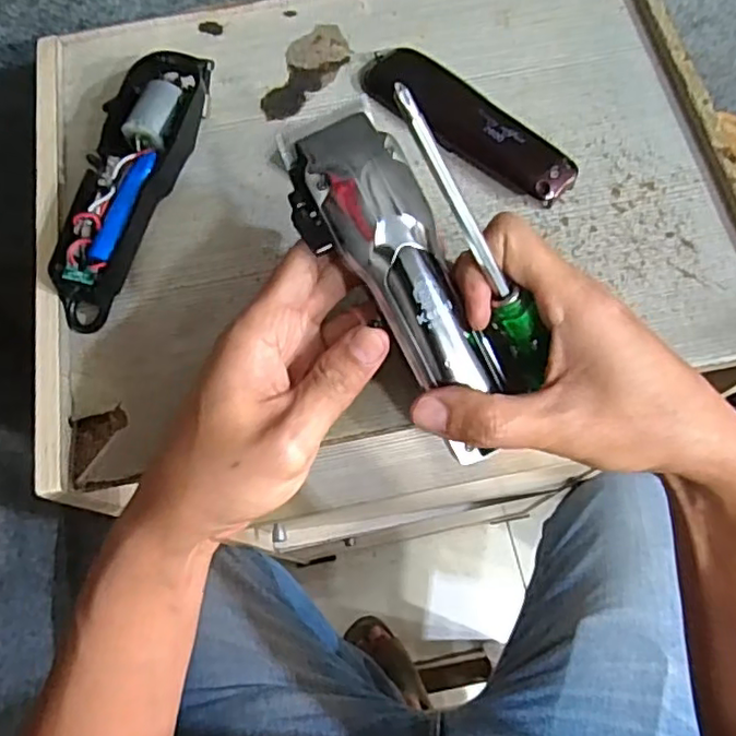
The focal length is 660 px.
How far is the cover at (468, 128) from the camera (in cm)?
39.6
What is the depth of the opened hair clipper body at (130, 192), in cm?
38.3
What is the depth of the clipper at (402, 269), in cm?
29.2
